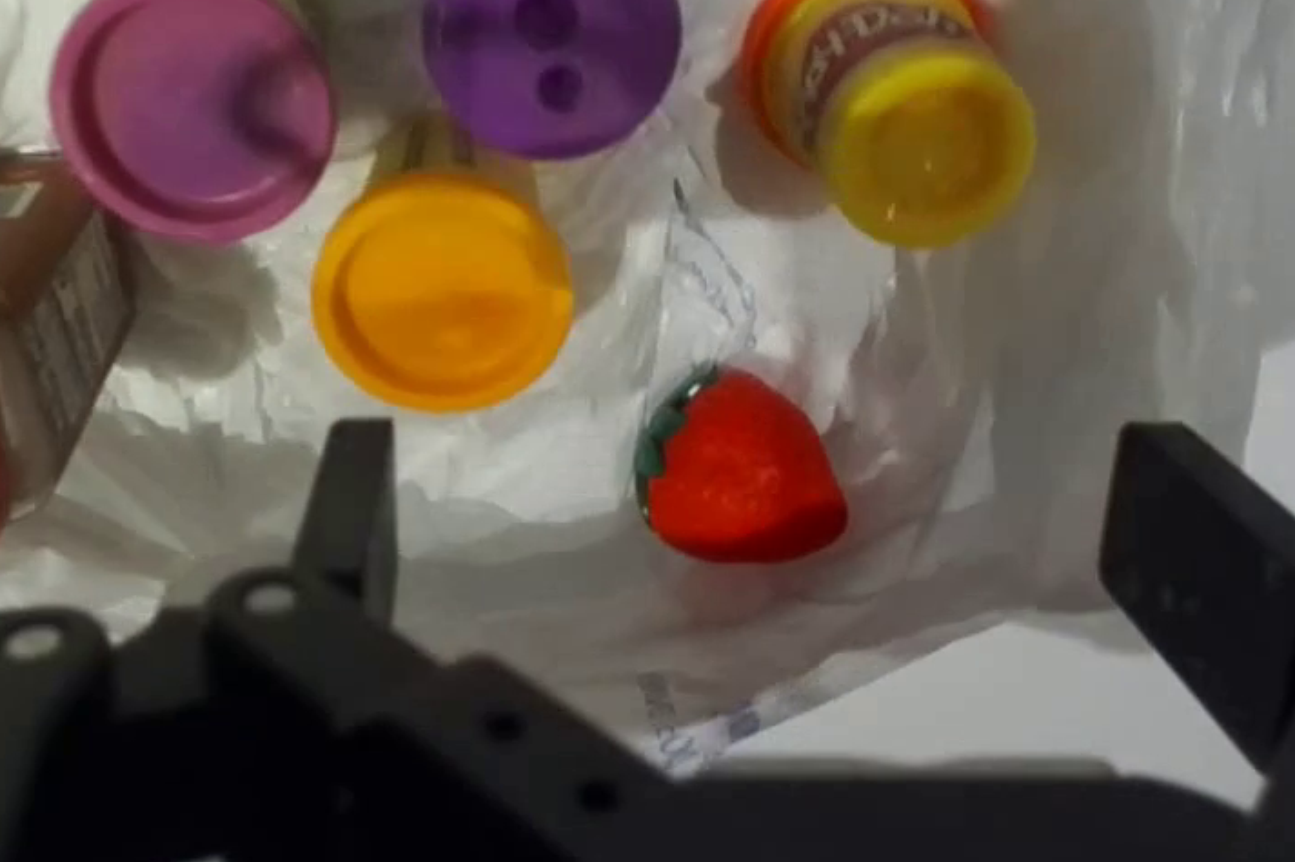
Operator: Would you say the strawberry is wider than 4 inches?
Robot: no
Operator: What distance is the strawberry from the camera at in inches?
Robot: approx. 12 inches
